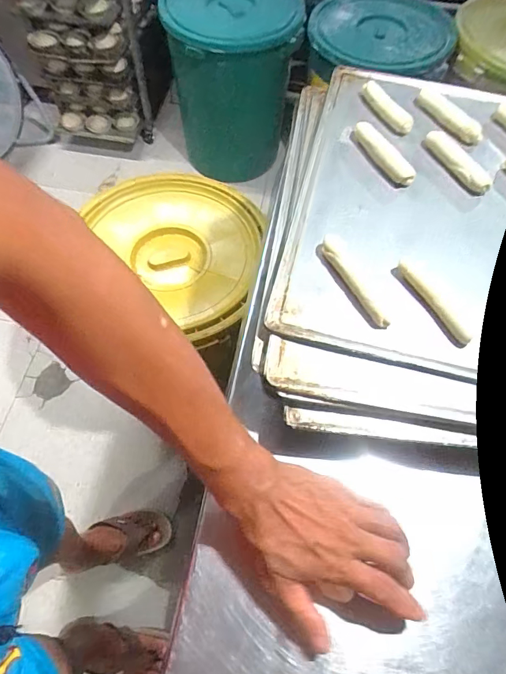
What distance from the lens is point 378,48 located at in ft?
4.434

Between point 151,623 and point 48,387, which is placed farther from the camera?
point 48,387

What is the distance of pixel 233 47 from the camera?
4.299 ft

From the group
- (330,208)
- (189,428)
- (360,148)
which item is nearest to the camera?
(189,428)

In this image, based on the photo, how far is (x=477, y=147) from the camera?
1.947 feet

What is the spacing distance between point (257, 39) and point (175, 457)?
1.264 metres

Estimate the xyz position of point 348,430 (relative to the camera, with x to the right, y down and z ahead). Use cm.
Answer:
(8.5, 8.4, 39.2)

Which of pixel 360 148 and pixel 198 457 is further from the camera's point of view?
pixel 360 148

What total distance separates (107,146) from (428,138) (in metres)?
1.529

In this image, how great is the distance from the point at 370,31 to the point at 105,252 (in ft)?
4.867

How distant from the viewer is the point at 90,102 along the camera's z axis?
5.406 feet

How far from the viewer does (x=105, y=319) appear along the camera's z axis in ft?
0.868

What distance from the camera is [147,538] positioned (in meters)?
1.086

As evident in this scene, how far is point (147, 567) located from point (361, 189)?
1020mm

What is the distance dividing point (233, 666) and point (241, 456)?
167 millimetres

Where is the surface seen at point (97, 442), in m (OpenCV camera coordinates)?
(-0.441, 0.301, 1.241)

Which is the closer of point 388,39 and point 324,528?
point 324,528

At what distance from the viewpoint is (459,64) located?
135.9 cm

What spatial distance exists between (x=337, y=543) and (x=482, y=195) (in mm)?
434

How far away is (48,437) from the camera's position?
4.096ft

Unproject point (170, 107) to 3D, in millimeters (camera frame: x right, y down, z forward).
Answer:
(-306, -856, 1628)

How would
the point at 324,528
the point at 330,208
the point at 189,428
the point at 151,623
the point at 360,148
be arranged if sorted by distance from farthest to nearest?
the point at 151,623 > the point at 360,148 > the point at 330,208 > the point at 324,528 > the point at 189,428

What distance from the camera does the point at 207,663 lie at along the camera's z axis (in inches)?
13.58
